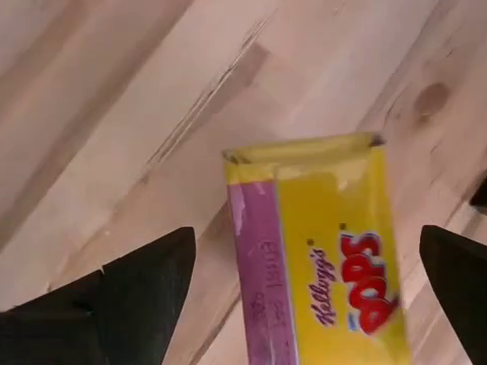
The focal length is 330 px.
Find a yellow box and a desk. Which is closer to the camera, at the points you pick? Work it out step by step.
Yellow box: pixel (330, 252), depth ≈ 7.7 cm
Desk: pixel (82, 112), depth ≈ 19.5 cm
Comparison: 7.7 < 19.5
Closer: yellow box
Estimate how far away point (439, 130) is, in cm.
21.1
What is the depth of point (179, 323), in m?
0.198
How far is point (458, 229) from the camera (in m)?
0.211
